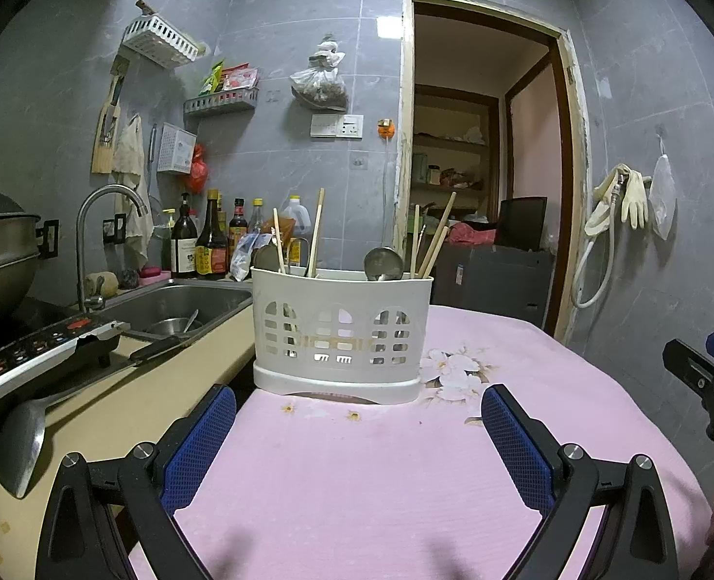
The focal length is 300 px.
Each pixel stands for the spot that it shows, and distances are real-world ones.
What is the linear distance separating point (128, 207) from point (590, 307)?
1.59 meters

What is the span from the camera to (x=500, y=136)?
6.194 ft

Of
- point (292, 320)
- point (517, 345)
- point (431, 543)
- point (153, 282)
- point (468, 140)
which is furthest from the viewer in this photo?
point (468, 140)

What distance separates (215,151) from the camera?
924mm

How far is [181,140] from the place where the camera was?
0.74m

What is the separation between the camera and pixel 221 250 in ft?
2.63

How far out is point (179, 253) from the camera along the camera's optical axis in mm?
773

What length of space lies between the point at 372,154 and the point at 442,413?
84.9 cm

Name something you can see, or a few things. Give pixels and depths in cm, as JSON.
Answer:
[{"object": "pink tabletop", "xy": [354, 485], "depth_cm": 17.8}]

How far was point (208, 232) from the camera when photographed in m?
0.78

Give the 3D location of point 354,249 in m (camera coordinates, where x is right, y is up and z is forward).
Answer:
(-0.009, 0.131, 0.972)

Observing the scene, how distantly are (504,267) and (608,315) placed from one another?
578 mm

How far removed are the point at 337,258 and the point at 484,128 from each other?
1902 millimetres

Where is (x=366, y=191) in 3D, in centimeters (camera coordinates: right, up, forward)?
(3.2, 32.0, 93.0)

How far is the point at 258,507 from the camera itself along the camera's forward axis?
146mm

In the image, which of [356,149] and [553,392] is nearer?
[553,392]

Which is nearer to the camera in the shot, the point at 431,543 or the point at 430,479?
the point at 431,543

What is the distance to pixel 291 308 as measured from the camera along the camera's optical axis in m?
0.28
